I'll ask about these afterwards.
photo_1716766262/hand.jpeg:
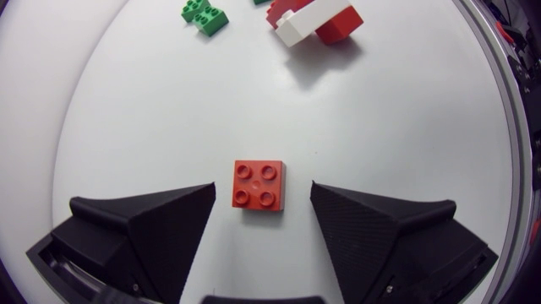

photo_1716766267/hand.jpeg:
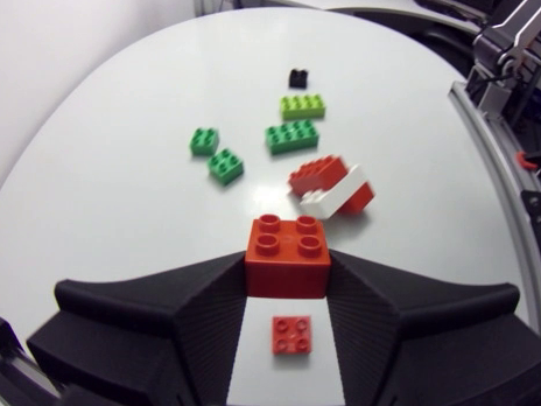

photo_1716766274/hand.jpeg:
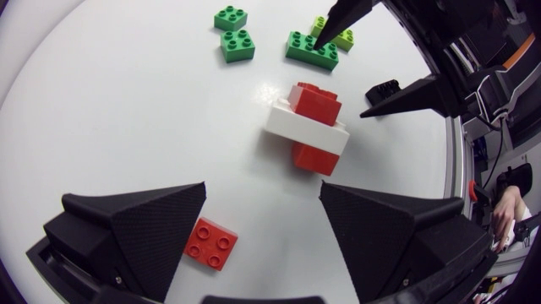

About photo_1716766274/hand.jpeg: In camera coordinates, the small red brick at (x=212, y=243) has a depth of 12 centimetres.
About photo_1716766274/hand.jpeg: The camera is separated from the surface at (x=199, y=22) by 22 centimetres.
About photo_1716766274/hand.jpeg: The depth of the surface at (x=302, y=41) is 21 centimetres.
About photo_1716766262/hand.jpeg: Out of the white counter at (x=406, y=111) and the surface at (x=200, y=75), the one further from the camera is the surface at (x=200, y=75).
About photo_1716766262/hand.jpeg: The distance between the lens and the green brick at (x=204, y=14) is 19 centimetres.
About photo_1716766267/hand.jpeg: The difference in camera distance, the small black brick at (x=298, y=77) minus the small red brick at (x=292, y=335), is 21 centimetres.
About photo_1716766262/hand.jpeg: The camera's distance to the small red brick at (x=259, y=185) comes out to 12 centimetres.
